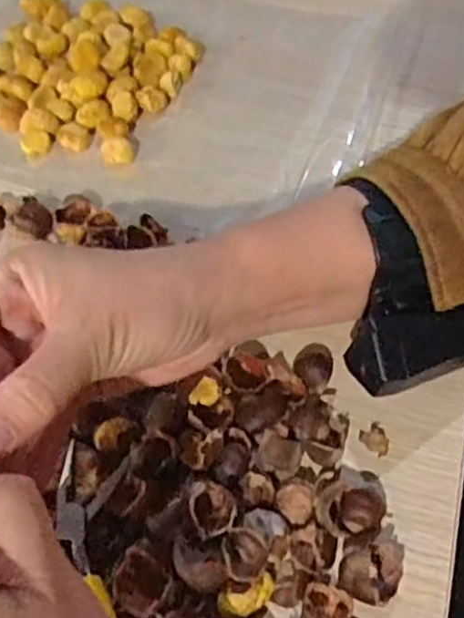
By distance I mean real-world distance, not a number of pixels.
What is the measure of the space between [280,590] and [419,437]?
0.098 metres

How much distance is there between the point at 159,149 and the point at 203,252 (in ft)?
0.582

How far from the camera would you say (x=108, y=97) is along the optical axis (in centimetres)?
44.6

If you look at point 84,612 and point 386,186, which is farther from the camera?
point 386,186

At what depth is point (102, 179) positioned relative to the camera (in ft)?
1.367

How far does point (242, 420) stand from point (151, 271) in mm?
91

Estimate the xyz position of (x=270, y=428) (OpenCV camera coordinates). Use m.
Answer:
(0.019, 0.057, 0.314)

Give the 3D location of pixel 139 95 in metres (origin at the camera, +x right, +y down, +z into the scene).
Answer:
(-0.062, -0.144, 0.438)

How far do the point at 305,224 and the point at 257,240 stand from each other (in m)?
0.026

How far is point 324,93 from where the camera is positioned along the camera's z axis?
451 mm

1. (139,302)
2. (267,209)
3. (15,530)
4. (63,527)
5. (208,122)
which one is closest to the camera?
(15,530)

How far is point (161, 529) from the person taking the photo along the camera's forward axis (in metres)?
0.297

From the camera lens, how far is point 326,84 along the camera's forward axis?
45.4cm

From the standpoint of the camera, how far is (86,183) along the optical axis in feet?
1.362

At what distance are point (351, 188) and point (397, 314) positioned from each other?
6.5cm

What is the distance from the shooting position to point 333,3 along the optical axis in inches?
19.70

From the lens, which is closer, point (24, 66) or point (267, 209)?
point (267, 209)

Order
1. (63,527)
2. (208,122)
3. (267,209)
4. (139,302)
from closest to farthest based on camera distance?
(139,302)
(63,527)
(267,209)
(208,122)

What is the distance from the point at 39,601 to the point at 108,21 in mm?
422

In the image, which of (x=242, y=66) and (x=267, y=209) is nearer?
(x=267, y=209)

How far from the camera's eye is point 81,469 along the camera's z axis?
12.16 inches

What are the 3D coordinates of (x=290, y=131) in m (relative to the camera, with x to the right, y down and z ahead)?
(0.039, -0.120, 0.434)

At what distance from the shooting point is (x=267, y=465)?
307 millimetres
